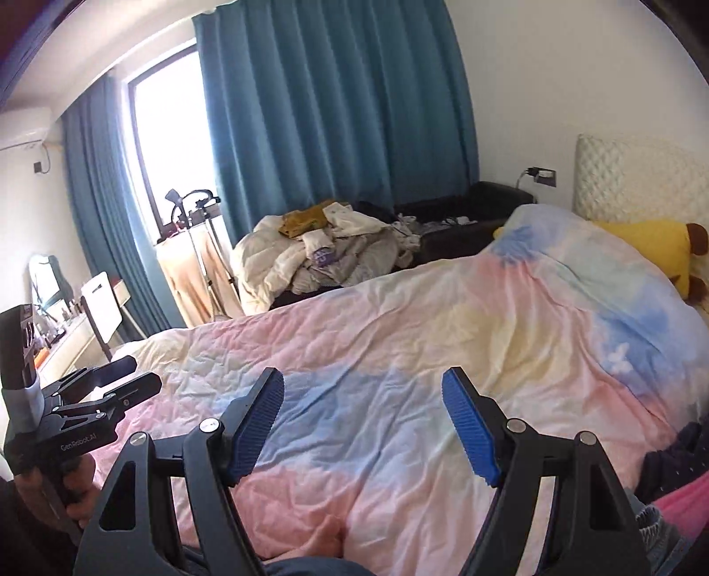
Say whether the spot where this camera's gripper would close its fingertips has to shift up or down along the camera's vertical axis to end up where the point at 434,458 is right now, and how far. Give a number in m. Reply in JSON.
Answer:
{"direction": "down", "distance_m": 0.223}

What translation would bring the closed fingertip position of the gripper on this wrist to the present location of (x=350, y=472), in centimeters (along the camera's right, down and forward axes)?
(-1.7, 24.7, 24.8)

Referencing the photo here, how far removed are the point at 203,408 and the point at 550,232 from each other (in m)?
1.096

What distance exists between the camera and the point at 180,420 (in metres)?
0.498

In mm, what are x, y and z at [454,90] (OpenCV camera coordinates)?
(642, -1415, 1365)

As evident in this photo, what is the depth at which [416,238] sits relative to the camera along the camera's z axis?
1457mm

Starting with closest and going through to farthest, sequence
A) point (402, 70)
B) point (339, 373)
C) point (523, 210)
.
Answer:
point (339, 373) < point (523, 210) < point (402, 70)

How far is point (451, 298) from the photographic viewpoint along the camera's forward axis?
713 mm

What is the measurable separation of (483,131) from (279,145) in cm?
132.5

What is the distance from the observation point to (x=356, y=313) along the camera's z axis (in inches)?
28.99

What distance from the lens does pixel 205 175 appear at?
1501 millimetres

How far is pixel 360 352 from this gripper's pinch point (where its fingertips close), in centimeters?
50.7

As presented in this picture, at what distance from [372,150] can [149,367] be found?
1.598 m

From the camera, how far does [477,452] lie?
0.076m

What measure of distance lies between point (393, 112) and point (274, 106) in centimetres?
73.8

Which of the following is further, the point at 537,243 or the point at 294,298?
the point at 294,298

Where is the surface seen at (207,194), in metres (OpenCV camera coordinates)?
(-0.791, -0.534, 1.171)

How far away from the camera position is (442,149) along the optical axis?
157.7 cm

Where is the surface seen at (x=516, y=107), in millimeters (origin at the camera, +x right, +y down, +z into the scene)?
(861, -1055, 1035)

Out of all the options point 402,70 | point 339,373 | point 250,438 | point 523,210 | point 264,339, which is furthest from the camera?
point 402,70

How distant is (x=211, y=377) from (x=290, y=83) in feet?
5.253

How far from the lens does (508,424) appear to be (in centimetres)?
7.4

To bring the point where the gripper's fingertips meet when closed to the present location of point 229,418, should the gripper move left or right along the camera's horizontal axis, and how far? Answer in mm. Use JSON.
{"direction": "left", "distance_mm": 46}

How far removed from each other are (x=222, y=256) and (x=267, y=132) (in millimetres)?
794

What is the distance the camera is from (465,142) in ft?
5.116

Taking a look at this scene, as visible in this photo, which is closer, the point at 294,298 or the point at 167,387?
the point at 167,387

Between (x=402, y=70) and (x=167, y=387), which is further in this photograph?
(x=402, y=70)
